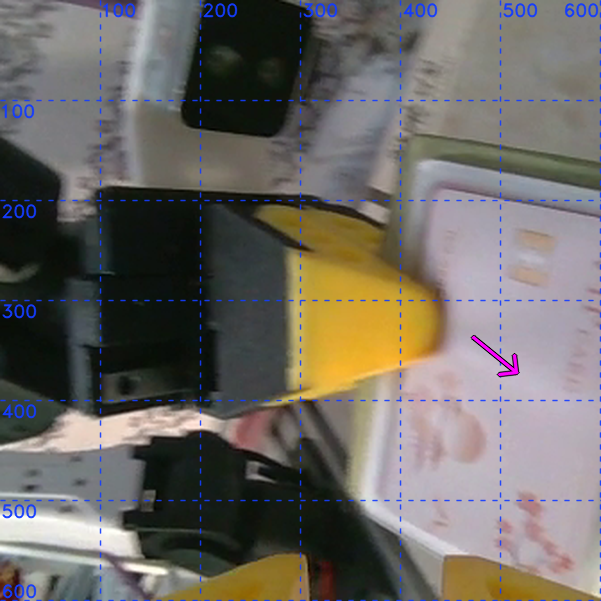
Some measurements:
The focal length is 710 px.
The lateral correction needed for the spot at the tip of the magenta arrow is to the right.
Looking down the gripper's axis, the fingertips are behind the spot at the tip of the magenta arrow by 6.9 centimeters.
